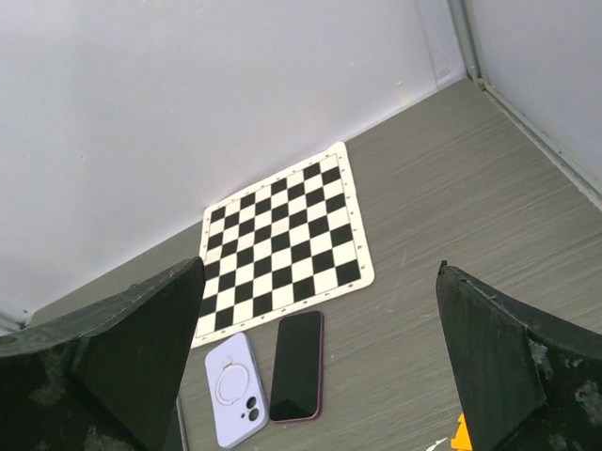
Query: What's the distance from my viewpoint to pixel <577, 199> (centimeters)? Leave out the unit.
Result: 48.4
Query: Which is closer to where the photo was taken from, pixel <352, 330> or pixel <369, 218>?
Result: pixel <352, 330>
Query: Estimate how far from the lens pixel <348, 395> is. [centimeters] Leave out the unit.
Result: 48.6
